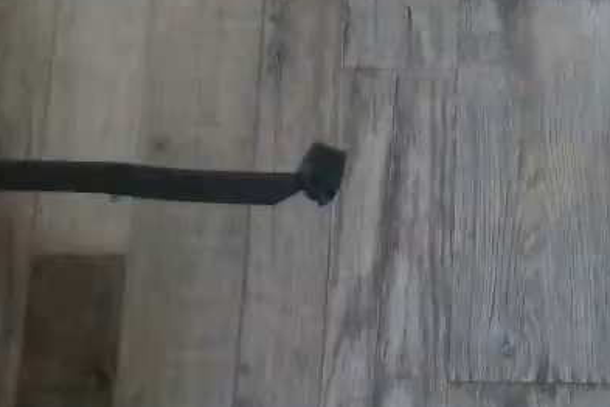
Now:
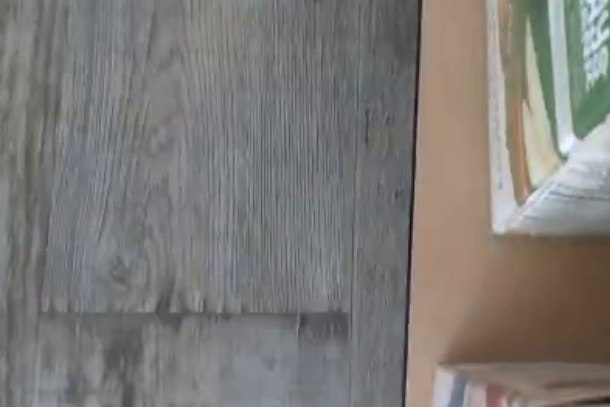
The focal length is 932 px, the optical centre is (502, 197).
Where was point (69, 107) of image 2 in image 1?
[460, 218]
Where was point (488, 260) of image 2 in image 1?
out of view
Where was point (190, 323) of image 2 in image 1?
[563, 391]
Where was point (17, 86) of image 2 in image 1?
[420, 200]
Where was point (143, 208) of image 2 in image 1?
[521, 298]
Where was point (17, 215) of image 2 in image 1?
[426, 303]
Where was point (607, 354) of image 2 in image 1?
out of view
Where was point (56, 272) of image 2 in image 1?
[458, 349]
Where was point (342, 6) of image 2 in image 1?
out of view
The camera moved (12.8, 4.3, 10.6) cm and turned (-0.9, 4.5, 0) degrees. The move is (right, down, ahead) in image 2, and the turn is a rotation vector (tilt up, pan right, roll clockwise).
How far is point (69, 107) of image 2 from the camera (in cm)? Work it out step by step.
Match in image 1: (460, 218)
Lens distortion: small
With the camera's turn undone = (460, 218) rotated by (0.9, -4.5, 0) degrees = (386, 203)
Shift in x = 386 - 69 = 317 px
Pixels from centre = 386 - 502 = -116 px
Depth = (focal length · move right - pixels from centre · move ahead) / shift = (932 · 12.8 - (-116) · 10.6) / 317 = (11929.6 - (-1229.6)) / 317 = 13159.2 / 317 = 41.5 cm
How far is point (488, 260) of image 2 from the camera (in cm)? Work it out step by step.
Match in image 1: out of view, so can't triangulate
Depth ≈ 34.3 cm
